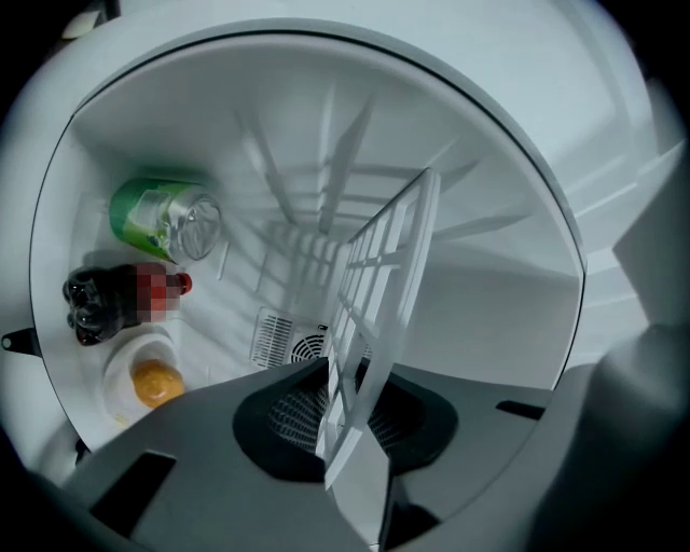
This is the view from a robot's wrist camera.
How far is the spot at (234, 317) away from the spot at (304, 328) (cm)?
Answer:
10.5 cm
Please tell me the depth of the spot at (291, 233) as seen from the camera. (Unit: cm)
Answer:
21.4 cm
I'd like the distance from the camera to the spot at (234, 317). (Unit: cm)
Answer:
20.7 cm
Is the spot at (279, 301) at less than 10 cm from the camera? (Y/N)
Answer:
N
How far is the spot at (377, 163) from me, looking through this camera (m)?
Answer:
0.072 m
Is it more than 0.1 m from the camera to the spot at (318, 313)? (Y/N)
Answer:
Y
